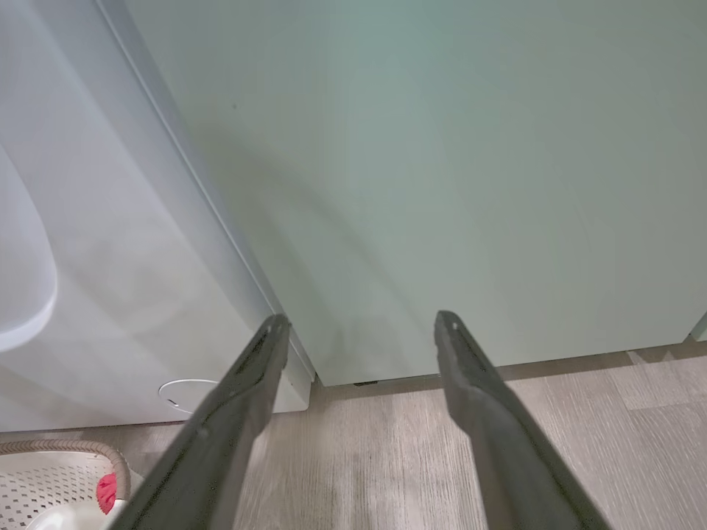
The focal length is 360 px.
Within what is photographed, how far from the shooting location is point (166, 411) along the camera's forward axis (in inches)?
18.59

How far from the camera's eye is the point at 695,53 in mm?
179

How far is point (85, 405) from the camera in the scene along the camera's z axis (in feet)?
1.51

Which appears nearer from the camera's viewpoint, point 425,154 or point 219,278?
point 425,154

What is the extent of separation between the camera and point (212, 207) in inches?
10.10

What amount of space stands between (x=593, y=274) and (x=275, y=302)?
279mm

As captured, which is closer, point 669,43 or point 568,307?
point 669,43

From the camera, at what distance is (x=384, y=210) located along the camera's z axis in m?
0.25

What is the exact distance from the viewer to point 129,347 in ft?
1.17

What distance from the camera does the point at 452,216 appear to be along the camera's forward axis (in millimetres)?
252

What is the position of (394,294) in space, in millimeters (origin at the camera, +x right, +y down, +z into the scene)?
(35, 26, 311)

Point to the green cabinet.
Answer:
[477, 183]

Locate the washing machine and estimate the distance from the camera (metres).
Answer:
[108, 258], 0.264 metres

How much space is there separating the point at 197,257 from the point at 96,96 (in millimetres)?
118

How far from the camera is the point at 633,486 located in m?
0.38

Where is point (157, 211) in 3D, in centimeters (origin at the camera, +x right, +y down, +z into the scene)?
(-12.8, -3.5, 23.6)

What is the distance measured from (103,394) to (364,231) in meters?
0.40

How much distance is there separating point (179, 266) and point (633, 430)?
0.53 m

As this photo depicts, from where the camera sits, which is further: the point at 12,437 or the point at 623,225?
the point at 12,437
